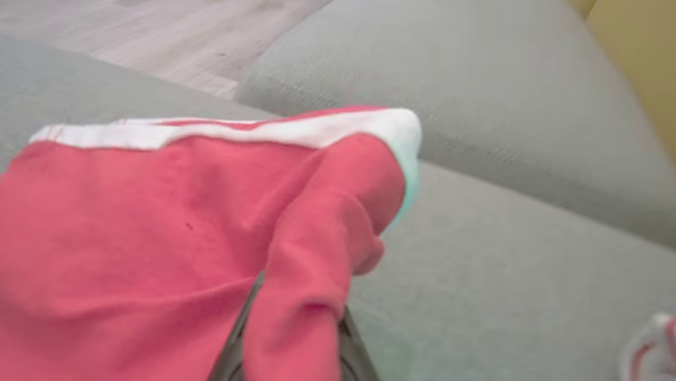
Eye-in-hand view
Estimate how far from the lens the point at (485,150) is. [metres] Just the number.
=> 0.469
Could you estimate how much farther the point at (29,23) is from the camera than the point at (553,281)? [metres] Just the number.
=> 1.003
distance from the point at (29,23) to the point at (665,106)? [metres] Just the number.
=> 1.670
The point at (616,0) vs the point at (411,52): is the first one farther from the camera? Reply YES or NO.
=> YES
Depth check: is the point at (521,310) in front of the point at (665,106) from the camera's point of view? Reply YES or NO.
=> YES
